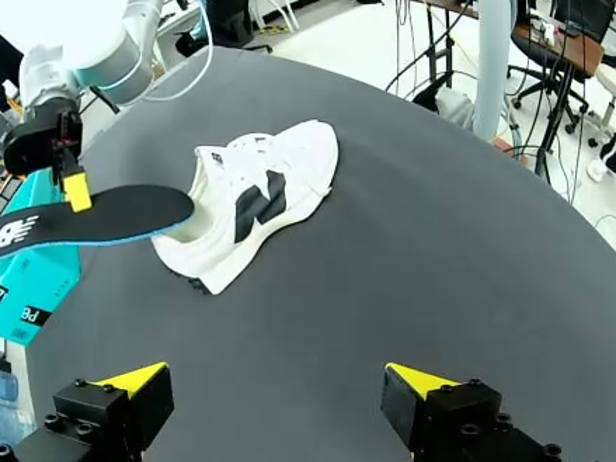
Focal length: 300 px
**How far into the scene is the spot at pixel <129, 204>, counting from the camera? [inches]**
Approximately 11.0 inches.

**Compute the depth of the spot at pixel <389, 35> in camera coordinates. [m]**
Approximately 2.136 metres.

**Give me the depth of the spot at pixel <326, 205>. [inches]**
Approximately 15.5 inches.

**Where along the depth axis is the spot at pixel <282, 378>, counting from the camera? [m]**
Approximately 0.292 metres.

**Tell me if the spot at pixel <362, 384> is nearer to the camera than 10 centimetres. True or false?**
False.

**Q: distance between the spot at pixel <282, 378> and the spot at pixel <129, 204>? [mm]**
Approximately 254 millimetres.

